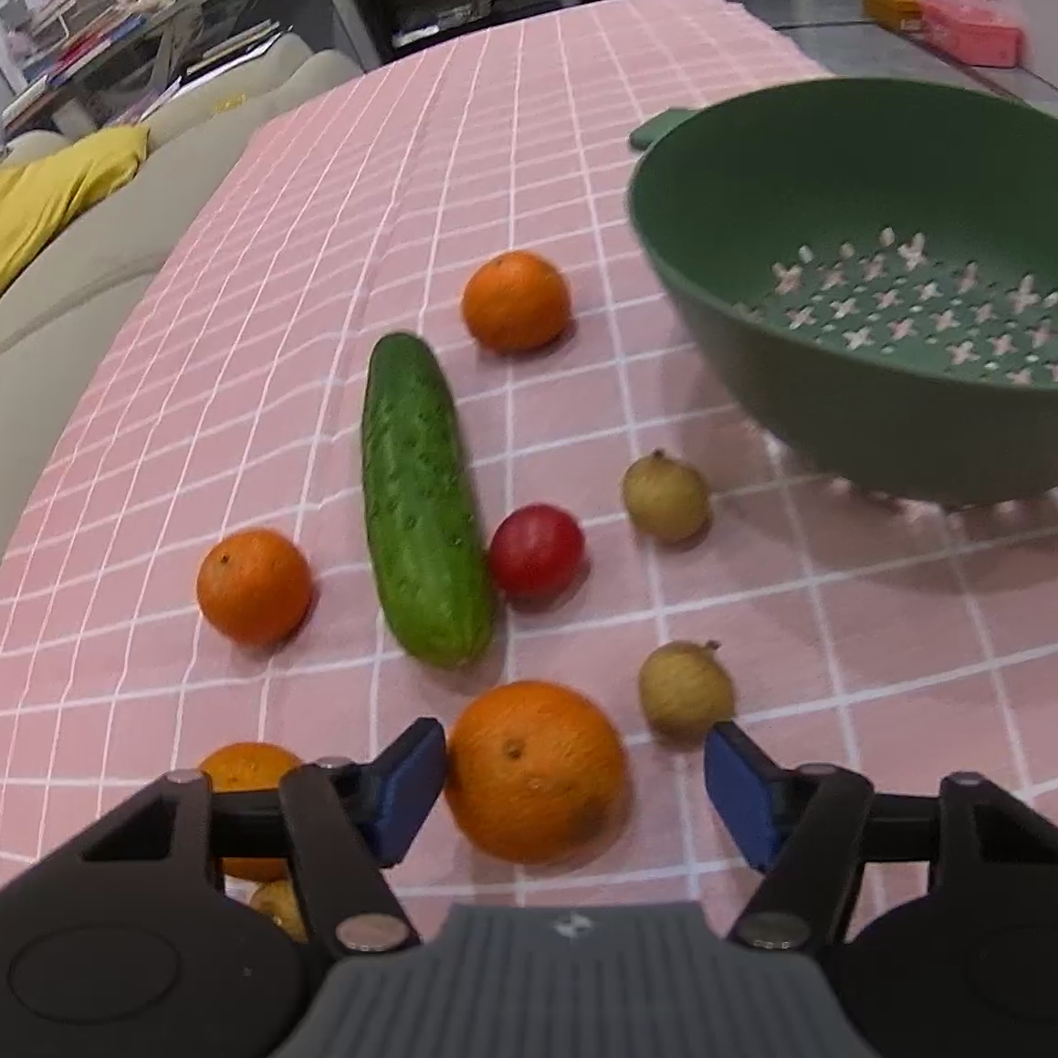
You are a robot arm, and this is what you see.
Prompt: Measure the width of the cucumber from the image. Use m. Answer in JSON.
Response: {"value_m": 0.035}

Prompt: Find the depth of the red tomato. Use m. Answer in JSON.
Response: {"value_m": 0.206}

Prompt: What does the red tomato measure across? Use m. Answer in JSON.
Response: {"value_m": 0.029}

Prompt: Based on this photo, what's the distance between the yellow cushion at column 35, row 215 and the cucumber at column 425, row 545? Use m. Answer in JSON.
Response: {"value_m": 1.270}

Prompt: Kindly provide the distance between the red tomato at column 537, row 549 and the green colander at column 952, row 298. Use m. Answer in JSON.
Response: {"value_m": 0.210}

